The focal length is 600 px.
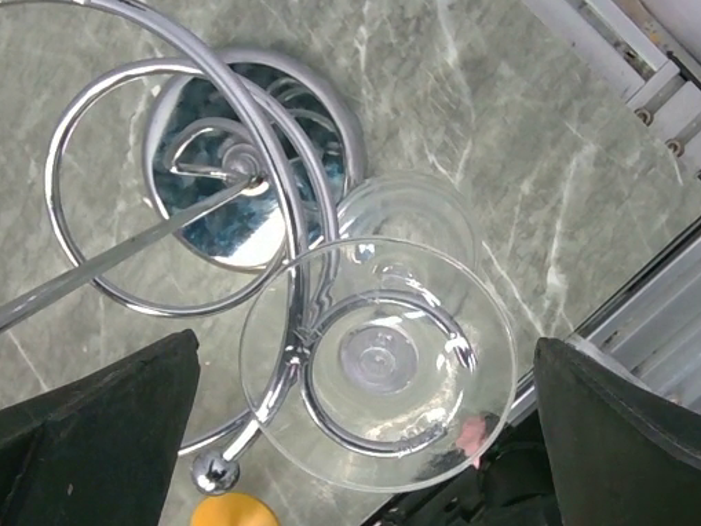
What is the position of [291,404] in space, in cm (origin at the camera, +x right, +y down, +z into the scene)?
(-1.5, 3.7, 15.8)

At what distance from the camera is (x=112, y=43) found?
0.399m

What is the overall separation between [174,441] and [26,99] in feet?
1.205

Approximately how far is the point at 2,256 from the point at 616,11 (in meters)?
0.457

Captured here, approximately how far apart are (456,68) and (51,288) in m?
0.284

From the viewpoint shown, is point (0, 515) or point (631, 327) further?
point (631, 327)

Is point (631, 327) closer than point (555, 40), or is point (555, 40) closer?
point (555, 40)

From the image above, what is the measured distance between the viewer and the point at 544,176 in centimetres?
38.3

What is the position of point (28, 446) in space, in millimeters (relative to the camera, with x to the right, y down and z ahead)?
(-43, 25, 81)

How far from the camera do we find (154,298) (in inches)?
17.52

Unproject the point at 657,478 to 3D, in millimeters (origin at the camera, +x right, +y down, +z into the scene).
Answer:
(41, 29, 77)

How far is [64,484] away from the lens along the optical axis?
9.0 centimetres

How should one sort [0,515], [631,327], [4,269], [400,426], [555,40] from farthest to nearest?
[4,269] → [631,327] → [555,40] → [400,426] → [0,515]

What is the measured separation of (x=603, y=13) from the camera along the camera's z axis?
1.187 feet

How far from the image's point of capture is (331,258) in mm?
149

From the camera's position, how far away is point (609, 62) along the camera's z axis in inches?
14.45

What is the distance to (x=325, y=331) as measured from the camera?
5.96 inches

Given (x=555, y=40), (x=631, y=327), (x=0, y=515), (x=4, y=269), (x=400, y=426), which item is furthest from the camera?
(x=4, y=269)

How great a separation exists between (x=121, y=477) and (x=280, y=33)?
1.082ft

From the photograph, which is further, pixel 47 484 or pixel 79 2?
pixel 79 2

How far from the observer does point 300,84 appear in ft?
1.233

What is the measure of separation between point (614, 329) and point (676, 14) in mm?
206

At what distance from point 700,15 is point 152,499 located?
384 millimetres
